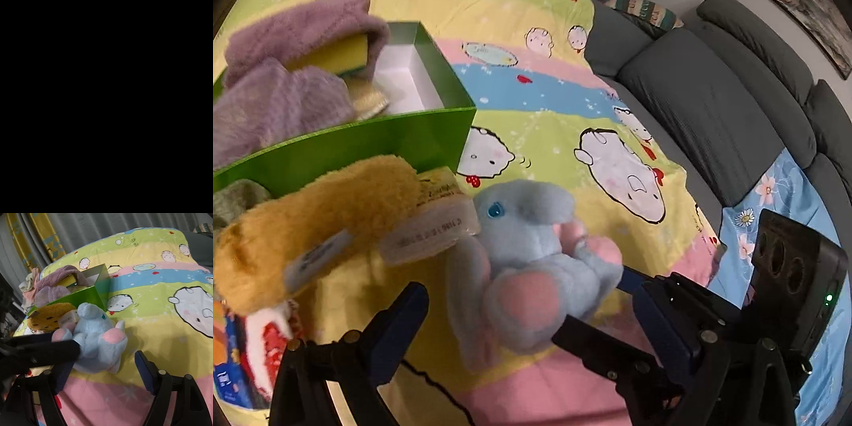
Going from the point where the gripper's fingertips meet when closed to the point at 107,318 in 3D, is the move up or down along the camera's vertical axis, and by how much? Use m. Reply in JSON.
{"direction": "up", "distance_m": 0.045}

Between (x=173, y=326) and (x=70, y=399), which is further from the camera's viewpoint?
(x=173, y=326)

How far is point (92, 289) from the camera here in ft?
0.65

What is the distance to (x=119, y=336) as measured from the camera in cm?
10.2

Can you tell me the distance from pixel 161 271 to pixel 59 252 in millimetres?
1031

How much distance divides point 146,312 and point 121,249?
429 mm

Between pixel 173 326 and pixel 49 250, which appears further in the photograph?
pixel 49 250

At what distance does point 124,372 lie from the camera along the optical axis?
12.2cm

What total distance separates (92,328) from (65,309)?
77 millimetres

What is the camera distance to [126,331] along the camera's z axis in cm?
17.3

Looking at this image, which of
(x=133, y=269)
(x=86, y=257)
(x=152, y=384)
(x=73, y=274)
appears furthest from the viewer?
(x=86, y=257)

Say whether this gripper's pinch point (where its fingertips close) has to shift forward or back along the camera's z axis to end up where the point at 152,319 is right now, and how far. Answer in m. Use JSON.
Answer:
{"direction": "forward", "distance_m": 0.042}

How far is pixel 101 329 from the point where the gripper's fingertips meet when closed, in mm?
31

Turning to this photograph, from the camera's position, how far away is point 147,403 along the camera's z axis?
79 millimetres

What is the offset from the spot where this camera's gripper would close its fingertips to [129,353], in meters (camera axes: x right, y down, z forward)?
(0.035, 0.006, 0.014)

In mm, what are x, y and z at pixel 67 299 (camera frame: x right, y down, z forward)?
(-90, -45, 218)

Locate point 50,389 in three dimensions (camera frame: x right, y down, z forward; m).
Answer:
(-0.040, 0.049, 0.051)

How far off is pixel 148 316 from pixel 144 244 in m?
0.44

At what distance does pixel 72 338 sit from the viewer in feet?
0.36

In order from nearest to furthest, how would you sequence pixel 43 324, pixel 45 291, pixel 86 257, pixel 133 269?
pixel 43 324
pixel 45 291
pixel 133 269
pixel 86 257

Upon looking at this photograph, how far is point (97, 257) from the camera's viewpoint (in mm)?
471

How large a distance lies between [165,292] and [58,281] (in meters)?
0.27

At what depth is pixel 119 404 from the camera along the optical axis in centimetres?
9.0

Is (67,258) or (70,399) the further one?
(67,258)

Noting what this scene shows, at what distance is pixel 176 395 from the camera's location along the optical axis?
0.234ft

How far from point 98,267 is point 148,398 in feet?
1.28

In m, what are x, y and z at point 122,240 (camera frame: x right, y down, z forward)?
(0.083, -0.419, 0.414)
